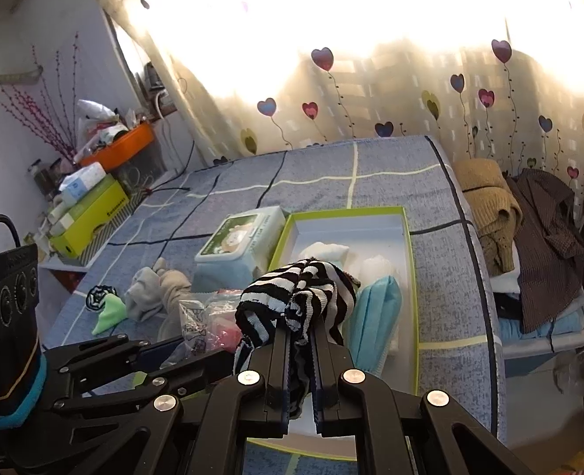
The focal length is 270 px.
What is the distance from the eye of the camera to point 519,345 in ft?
1.36

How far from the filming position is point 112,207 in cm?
72.1

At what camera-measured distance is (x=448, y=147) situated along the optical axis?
0.57 meters

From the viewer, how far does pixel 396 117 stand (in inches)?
22.92

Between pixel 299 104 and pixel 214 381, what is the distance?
2.122ft

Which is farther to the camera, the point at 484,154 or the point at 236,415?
the point at 484,154

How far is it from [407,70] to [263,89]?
13.77 inches

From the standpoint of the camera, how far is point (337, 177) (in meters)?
0.48

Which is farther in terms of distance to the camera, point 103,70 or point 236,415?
point 103,70

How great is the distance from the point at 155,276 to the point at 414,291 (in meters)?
0.33

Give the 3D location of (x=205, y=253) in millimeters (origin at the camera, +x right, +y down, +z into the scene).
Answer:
(-98, 17, 295)

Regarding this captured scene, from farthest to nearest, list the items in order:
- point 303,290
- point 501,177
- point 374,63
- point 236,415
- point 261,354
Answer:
point 374,63, point 501,177, point 303,290, point 261,354, point 236,415

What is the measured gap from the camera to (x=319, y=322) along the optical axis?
0.347 feet

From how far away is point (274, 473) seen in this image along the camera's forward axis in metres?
0.16

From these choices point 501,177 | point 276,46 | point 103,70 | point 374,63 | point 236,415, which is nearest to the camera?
point 236,415

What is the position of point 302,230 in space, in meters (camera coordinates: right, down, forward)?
(0.014, -0.010, 0.377)

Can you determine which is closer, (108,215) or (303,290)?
(303,290)

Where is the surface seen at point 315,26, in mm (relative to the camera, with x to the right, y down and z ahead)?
(53, -504, 499)

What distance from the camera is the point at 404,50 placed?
47.0 centimetres

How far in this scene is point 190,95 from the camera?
24.51 inches

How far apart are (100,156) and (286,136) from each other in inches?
23.50

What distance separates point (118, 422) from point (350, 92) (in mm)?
701

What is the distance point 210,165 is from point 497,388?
78.7 cm
